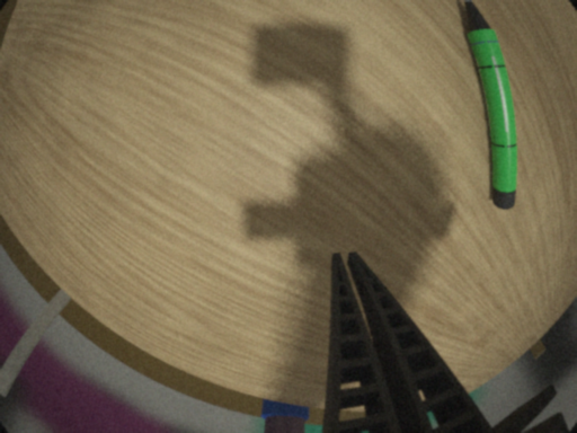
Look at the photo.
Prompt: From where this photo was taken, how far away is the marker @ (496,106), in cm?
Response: 7.2 cm

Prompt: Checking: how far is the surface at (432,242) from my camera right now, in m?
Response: 0.126 m

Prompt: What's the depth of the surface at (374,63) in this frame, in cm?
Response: 8.3 cm

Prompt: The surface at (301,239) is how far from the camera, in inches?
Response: 5.0 in

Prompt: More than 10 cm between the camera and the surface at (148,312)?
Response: yes

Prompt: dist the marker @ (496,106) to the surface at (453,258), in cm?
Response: 11.1 cm

